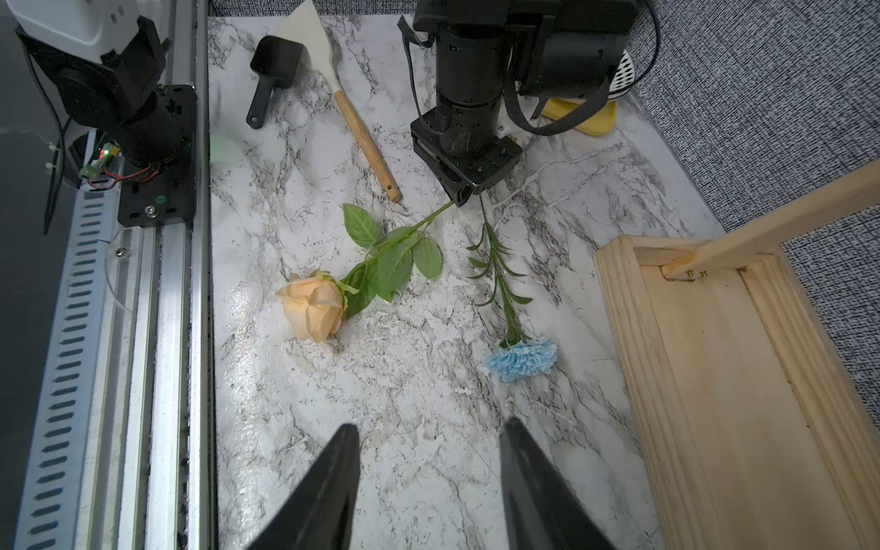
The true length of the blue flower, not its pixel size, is 7 cm.
